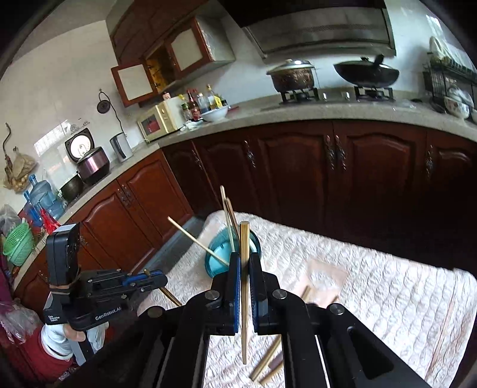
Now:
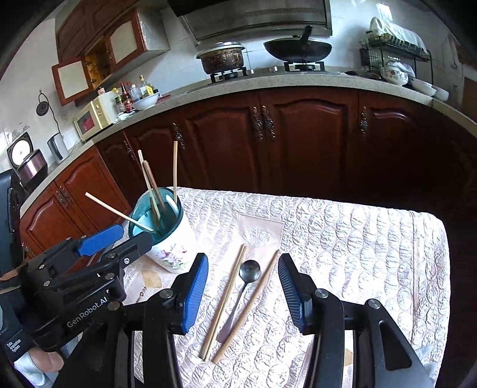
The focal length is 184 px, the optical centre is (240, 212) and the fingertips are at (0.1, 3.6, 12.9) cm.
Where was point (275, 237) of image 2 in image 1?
[337, 283]
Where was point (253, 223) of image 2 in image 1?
[321, 267]
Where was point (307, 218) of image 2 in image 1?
[369, 271]
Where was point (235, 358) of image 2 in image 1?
[280, 383]
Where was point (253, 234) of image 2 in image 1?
[319, 277]
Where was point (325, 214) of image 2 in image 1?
[384, 270]
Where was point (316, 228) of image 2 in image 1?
[374, 282]
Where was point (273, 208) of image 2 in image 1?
[341, 257]
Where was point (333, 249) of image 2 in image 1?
[383, 302]
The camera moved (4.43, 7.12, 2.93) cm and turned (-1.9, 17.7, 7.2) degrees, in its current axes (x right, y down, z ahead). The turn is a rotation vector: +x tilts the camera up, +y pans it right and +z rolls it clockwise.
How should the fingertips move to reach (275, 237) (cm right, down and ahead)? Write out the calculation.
Same point in image 1: (337, 283)
Lens distortion: too large to triangulate
Estimated depth ≈ 35.7 cm
Right of the camera = (x - centre x) * depth / focal length = (275 - 240) * 35.7 / 184 = 6.8 cm
Down from the camera = (y - centre y) * depth / focal length = (237 - 212) * 35.7 / 184 = 4.9 cm
From the fingertips = (right, down, depth) - fingertips = (6.8, 4.9, 35.7) - (0.1, 3.6, 12.9) = (6.7, 1.3, 22.8) cm
Between the fingers? no
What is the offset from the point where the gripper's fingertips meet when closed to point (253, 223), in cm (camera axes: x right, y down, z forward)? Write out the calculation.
Same point in image 1: (321, 267)
Lens distortion: too large to triangulate
Estimated depth ≈ 38.0 cm
Right of the camera = (x - centre x) * depth / focal length = (253 - 240) * 38.0 / 184 = 2.7 cm
Down from the camera = (y - centre y) * depth / focal length = (223 - 212) * 38.0 / 184 = 2.3 cm
From the fingertips = (right, down, depth) - fingertips = (2.7, 2.3, 38.0) - (0.1, 3.6, 12.9) = (2.6, -1.3, 25.1) cm
Between the fingers? no
